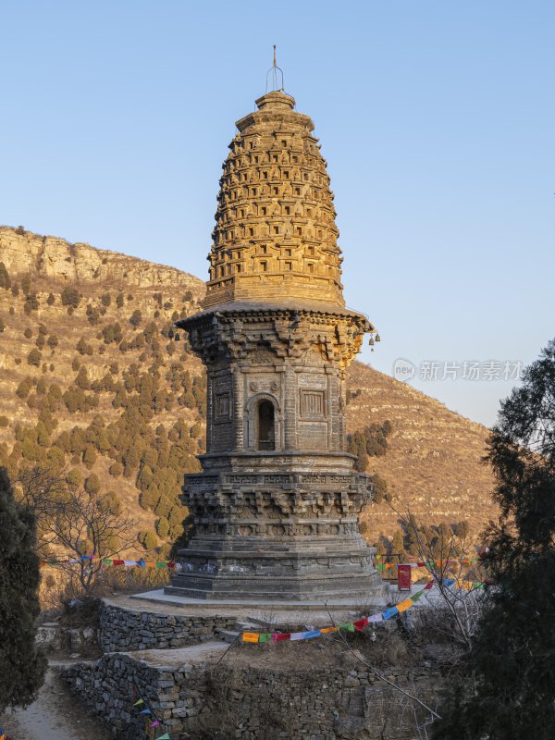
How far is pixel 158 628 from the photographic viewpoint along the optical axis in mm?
21891

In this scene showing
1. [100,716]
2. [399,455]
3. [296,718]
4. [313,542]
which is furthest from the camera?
[399,455]

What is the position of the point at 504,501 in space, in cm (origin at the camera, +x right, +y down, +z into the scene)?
(324, 188, 1230)

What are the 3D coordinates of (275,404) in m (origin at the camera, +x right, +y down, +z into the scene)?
(-0.07, 1.01, 25.25)

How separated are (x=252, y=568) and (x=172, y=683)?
6.53 metres

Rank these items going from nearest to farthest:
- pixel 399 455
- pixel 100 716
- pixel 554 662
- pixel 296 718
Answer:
pixel 554 662 → pixel 296 718 → pixel 100 716 → pixel 399 455

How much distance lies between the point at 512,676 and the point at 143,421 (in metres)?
70.3

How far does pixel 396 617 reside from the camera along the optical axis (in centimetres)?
2028

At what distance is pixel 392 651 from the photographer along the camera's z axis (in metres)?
18.7

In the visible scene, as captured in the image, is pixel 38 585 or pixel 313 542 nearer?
pixel 38 585

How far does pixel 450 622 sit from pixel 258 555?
19.2 feet

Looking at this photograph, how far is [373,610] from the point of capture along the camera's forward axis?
827 inches

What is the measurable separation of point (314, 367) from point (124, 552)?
134ft

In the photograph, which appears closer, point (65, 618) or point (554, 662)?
point (554, 662)

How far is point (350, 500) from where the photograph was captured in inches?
1006

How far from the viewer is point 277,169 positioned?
1050 inches

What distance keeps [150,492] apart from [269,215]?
159 ft

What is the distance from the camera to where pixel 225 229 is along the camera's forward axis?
2689cm

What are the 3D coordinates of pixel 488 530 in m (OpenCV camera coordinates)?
(2.96, 2.25, 12.09)

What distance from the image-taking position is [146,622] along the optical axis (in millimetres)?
22422

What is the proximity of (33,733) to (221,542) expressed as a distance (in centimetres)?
712

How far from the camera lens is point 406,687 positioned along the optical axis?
715 inches
